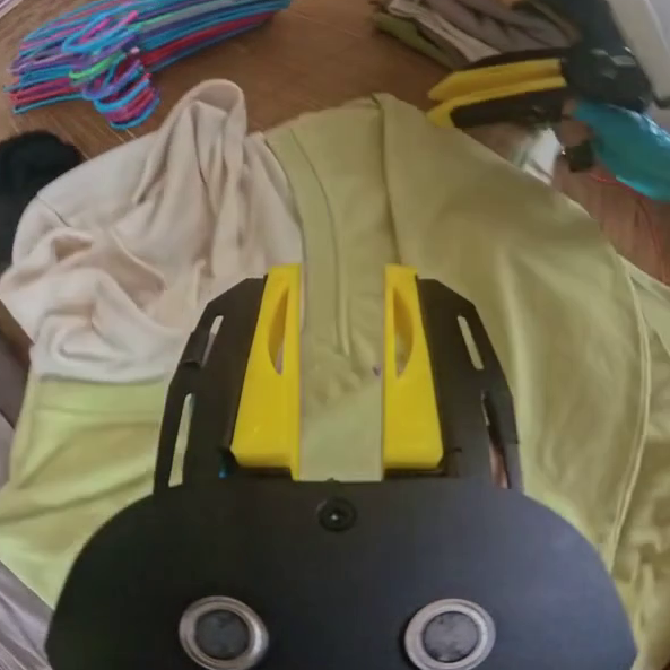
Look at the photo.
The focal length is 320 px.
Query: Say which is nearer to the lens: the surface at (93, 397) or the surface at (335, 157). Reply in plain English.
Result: The surface at (93, 397).
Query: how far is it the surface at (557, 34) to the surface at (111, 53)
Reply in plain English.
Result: approx 51.0 cm
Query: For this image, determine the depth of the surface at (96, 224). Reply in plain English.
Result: Estimated at 24.7 cm.
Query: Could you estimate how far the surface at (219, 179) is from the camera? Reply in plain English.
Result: Estimated at 25.4 cm.
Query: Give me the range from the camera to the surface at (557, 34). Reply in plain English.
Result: It's roughly 20.5 cm from the lens.
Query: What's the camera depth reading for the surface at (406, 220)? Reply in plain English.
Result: I'd estimate 25.4 cm.
